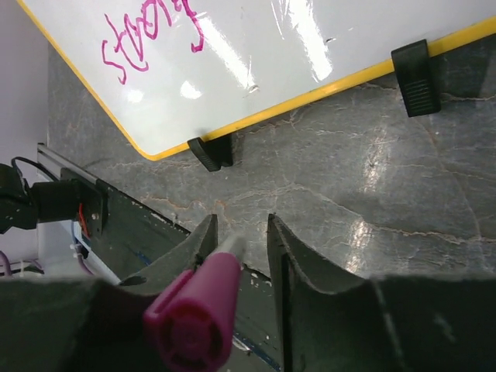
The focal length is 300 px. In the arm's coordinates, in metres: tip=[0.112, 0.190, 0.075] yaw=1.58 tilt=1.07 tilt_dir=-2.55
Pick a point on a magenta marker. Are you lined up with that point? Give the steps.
Magenta marker: at (188, 322)
Where the gripper would land if it went straight down: (316, 209)
Offset right in the image ≈ 0.054 m, ignoring height (the point only appears left of the landing spot because of the viewpoint)
Offset up in the image ≈ -0.004 m
Image right, in the arm's axes = (cos(yaw), sin(yaw)) = (cos(1.58), sin(1.58)) = (-0.009, 1.000)
Image up, in the arm's axes = (-sin(yaw), cos(yaw)) = (-1.000, -0.009)
Move = offset right × image right + offset up × image up = 0.054 × (-0.009, 1.000) + (-0.004) × (-1.000, -0.009) = (0.004, 0.054) m
Target = tip + move = (0.112, 0.190) + (0.004, 0.054) = (0.116, 0.244) m
Distance to move = √(0.004² + 0.054²) = 0.054 m
Lined up (within 0.02 m)? 0.054 ≥ 0.02, so no
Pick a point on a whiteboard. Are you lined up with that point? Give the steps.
Whiteboard: at (178, 70)
Where the gripper would land if it went straight down: (316, 209)
Offset right in the image ≈ -0.072 m
Offset up in the image ≈ 0.094 m
Image right, in the arm's axes = (cos(yaw), sin(yaw)) = (cos(1.58), sin(1.58)) = (-0.009, 1.000)
Image up, in the arm's axes = (-sin(yaw), cos(yaw)) = (-1.000, -0.009)
Move = offset right × image right + offset up × image up = -0.072 × (-0.009, 1.000) + 0.094 × (-1.000, -0.009) = (-0.093, -0.073) m
Target = tip + move = (0.112, 0.190) + (-0.093, -0.073) = (0.019, 0.117) m
Distance to move = √((-0.093)² + (-0.073)²) = 0.118 m
Lined up (within 0.02 m)? 0.118 ≥ 0.02, so no
